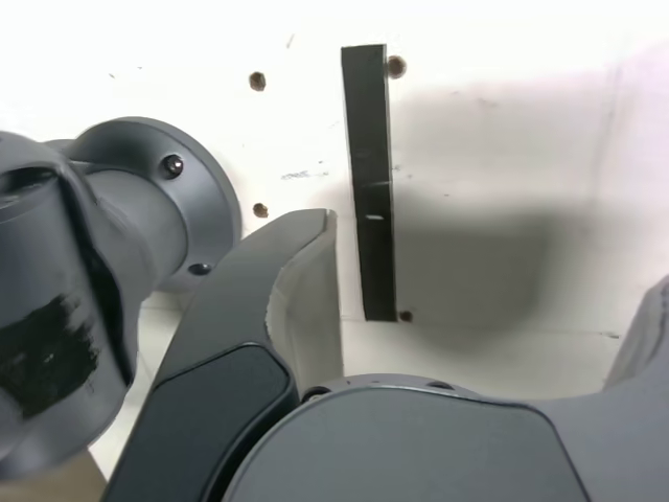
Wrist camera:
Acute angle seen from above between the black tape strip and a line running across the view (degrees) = 84
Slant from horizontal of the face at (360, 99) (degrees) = 0
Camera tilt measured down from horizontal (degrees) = 59
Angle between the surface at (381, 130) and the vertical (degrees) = 90
